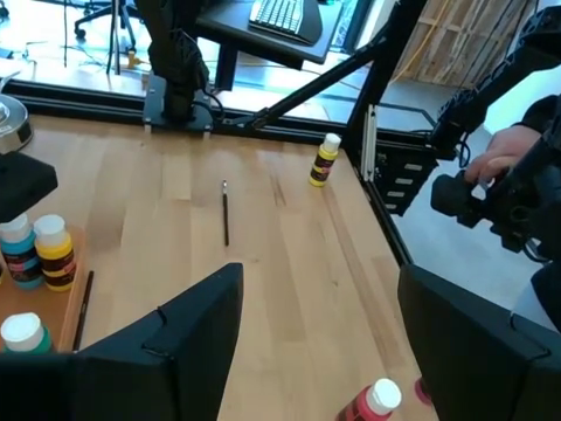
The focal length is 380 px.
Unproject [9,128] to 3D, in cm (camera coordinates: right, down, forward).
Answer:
(-40.3, -12.3, 56.5)

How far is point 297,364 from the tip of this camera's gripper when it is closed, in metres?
0.379

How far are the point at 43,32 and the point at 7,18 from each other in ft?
0.887

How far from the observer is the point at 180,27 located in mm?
594

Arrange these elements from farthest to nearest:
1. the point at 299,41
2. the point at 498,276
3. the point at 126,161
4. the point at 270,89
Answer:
the point at 270,89
the point at 498,276
the point at 299,41
the point at 126,161

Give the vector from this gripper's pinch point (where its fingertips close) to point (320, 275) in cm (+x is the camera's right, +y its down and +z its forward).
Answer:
(4.8, 7.6, 45.0)

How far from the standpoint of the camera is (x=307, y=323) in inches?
19.44

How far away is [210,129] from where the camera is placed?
721 mm

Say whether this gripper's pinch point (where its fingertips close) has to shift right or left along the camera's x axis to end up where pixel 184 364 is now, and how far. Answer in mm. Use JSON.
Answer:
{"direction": "left", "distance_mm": 27}

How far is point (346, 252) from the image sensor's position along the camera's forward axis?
607 millimetres

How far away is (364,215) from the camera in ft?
2.242

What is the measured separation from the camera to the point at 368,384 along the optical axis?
1.491 ft

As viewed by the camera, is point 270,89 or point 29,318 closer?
point 29,318

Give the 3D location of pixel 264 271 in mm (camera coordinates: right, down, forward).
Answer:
(-22, 87, 537)

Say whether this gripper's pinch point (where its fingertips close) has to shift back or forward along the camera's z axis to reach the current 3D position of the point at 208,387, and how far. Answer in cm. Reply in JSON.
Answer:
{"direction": "back", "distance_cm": 3.3}

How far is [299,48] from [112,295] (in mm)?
808

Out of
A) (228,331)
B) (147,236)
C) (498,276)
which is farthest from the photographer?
(498,276)

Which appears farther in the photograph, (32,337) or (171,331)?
(32,337)

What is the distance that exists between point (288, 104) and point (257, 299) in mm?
398

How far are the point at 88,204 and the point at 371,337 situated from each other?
17.24 inches

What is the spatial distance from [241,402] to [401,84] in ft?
11.787

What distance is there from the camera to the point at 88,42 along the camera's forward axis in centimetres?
259.8

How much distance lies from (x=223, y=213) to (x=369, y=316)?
0.268 m

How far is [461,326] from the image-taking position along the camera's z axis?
0.074 m

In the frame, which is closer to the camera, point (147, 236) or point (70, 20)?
point (147, 236)

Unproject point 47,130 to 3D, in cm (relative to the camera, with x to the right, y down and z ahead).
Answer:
(-38.9, -13.4, 63.3)

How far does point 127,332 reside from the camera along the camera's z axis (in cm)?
6.5
